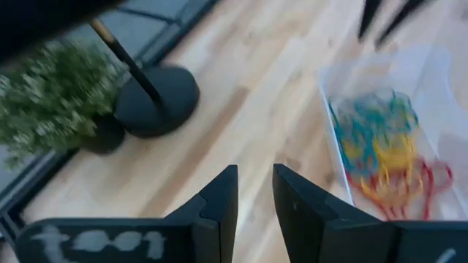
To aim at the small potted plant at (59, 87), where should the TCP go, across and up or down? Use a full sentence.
To aim the arm at the small potted plant at (59, 87), jog it 8.2 inches to the left and 0.6 inches up.
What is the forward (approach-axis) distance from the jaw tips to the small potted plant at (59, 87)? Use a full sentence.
Projected onto the approach axis, the distance from the fingertips to the small potted plant at (59, 87) comes to 6.7 inches.
